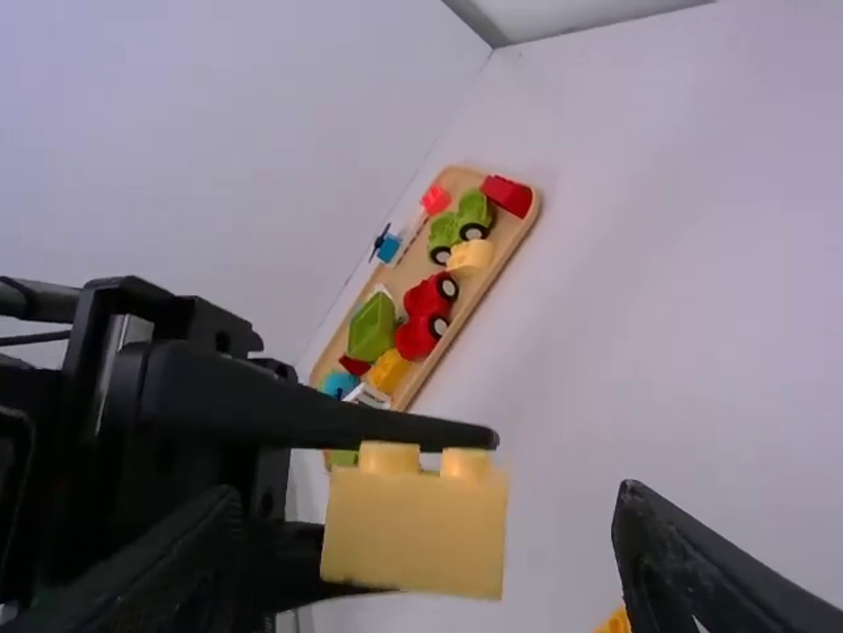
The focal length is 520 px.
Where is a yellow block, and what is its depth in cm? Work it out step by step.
Pixel: (414, 534)
Edge pixels: (327, 508), (504, 526)
Apparent span = √((504 - 327)² + (526 - 508)²) = 178 px
Actual span ≈ 3.2 cm
Distance = focal length × actual span / apparent span = 520 × 3.2 / 178 = 9.3 cm
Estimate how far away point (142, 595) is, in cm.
6.3
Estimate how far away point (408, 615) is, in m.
0.40
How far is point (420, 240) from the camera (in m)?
0.69
